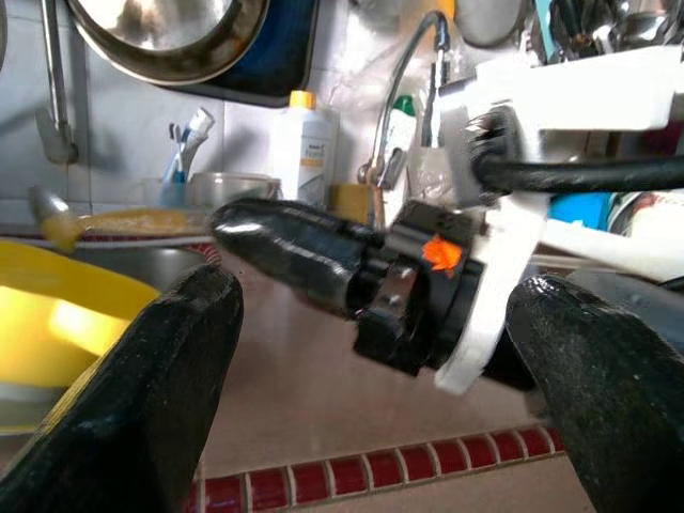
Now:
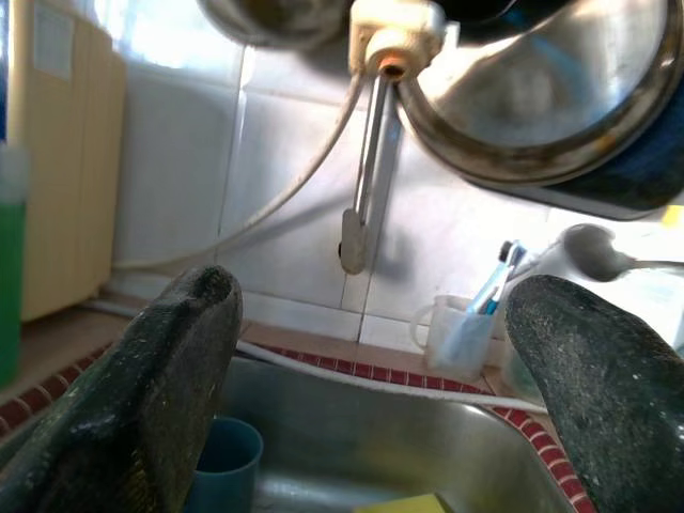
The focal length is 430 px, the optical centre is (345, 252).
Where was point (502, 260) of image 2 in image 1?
[172, 138]
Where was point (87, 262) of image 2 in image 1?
out of view
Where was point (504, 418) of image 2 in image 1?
[196, 248]
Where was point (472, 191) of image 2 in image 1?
[157, 91]
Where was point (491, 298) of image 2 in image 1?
[176, 170]
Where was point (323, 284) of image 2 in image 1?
[47, 181]
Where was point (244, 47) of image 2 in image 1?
out of view
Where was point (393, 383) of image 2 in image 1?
[112, 241]
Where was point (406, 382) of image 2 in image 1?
[124, 240]
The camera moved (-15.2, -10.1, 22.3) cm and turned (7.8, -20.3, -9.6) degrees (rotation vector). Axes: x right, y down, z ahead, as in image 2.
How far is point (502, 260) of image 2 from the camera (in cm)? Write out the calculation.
Same point in image 1: (172, 138)
Lens distortion: small
With the camera's turn undone = (172, 138) rotated by (-7.8, 20.3, 9.6) degrees = (349, 192)
Shift in x = 349 − 502 = -153 px
Pixels from centre = 349 − 345 = 4 px
Depth = (focal length × move right − pixels from centre × move ahead) / shift = (430 × (-15.2) − 4 × 22.3) / (-153) = (-6536 − 89.2) / (-153) = -6625.2 / (-153) = 43.3 cm
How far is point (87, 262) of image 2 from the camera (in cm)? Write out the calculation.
Same point in image 1: out of view, so can't triangulate
Depth ≈ 45.2 cm
